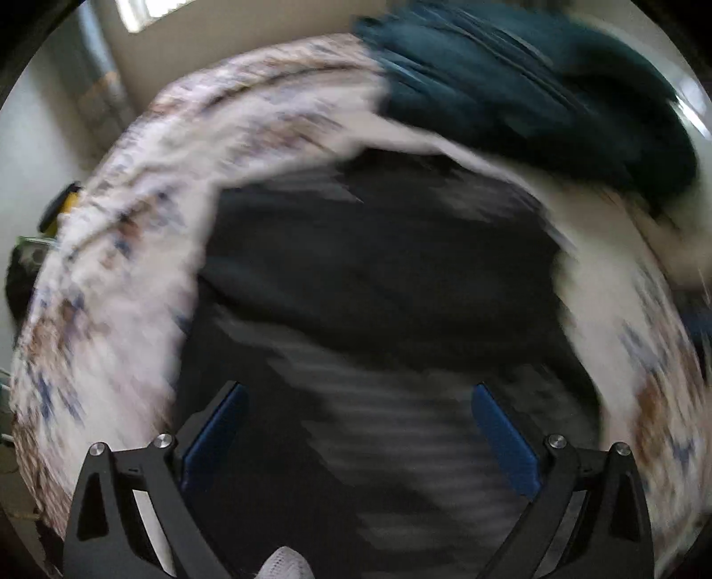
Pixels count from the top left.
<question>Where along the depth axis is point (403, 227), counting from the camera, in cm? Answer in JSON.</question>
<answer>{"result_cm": 28.1}</answer>
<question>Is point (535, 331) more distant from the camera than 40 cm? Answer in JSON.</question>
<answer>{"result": false}</answer>
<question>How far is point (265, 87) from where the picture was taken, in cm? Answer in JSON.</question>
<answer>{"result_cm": 47.8}</answer>
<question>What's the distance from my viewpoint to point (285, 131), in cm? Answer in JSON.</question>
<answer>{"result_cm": 38.6}</answer>
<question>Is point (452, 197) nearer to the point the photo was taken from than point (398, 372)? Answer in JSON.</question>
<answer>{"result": false}</answer>
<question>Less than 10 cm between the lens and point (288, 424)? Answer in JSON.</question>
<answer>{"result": false}</answer>
